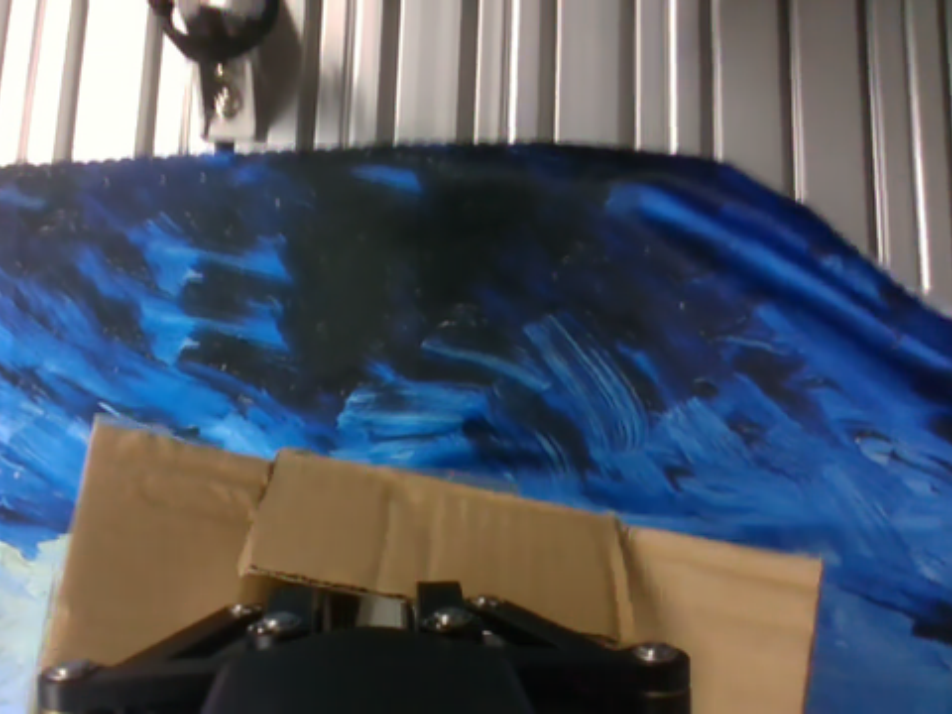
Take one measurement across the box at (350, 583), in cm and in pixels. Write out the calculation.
Real size ≈ 20.7 cm
Endpoints: (70, 543), (810, 649)
Size in pixels = sqrt((810 - 70)^2 + (649 - 543)^2) = 748 px
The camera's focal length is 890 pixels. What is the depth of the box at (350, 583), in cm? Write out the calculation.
Distance = focal length * real size / size in pixels = 890 * 20.7 / 748 = 24.6 cm
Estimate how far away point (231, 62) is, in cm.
42.9
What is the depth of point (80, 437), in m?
0.418
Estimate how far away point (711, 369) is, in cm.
41.9
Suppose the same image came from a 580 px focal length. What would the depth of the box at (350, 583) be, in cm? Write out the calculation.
Distance = focal length * real size / size in pixels = 580 * 20.7 / 748 = 16.1 cm
